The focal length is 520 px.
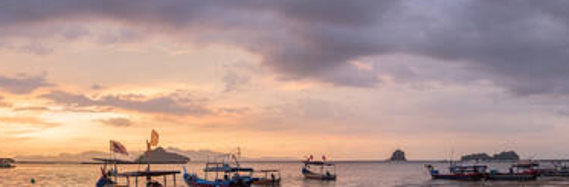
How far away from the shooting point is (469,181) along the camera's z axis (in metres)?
80.1

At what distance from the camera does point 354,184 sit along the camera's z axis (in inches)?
3238

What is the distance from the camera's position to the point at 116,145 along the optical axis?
37.6 metres

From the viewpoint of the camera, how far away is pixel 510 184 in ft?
223
